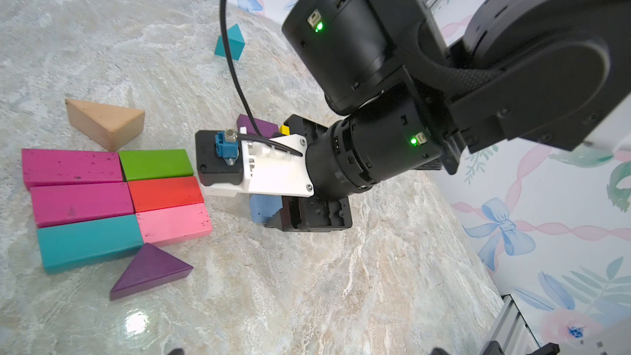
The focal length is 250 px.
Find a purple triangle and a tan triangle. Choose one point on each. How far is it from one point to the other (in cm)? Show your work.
Purple triangle: pixel (149, 271), depth: about 19.3 cm
Tan triangle: pixel (107, 121), depth: about 22.1 cm
Gap across the image: about 13.0 cm
Depth gap = 22.1 - 19.3 = 2.8 cm
Distance = sqrt(gap across the image^2 + depth gap^2) = sqrt(13.0^2 + 2.8^2) = 13.3 cm
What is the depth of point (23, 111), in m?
0.215
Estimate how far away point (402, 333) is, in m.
0.364
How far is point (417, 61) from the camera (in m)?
0.139
